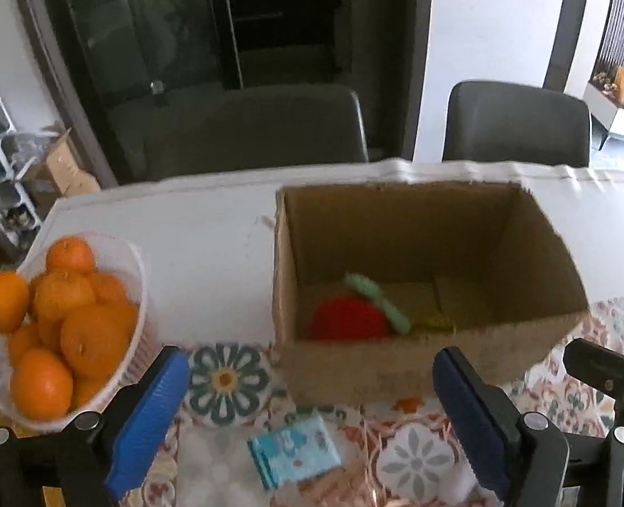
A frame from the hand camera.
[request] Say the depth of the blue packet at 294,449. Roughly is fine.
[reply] 27 cm
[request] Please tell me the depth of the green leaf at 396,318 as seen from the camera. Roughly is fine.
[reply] 31 cm
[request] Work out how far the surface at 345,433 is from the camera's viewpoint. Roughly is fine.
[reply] 30 cm
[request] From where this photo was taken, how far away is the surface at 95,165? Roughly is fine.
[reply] 144 cm
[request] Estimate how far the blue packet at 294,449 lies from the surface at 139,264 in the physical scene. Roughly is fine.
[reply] 25 cm
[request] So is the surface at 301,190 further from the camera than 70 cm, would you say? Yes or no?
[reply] no
